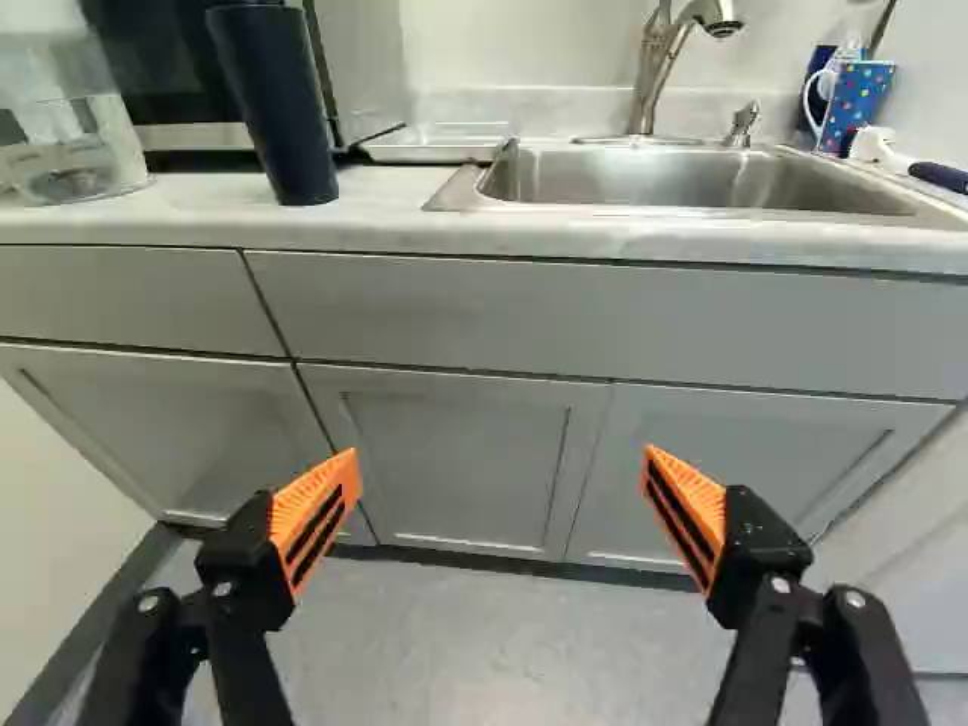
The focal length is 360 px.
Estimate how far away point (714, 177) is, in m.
0.712
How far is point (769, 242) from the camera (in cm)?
35.5
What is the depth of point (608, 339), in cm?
44.9
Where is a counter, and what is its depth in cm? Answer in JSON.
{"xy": [197, 218], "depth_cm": 39.9}
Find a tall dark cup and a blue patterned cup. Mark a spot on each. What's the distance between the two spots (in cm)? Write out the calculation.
Tall dark cup: at (277, 105), depth ≈ 35.0 cm
Blue patterned cup: at (859, 105), depth ≈ 60.4 cm
Difference in the image plane ≈ 87.8 cm
Depth difference = 60.4 - 35.0 = 25.4 cm
Distance = √(difference in the image plane² + depth difference²) = √(87.8² + 25.4²) = 91.4 cm
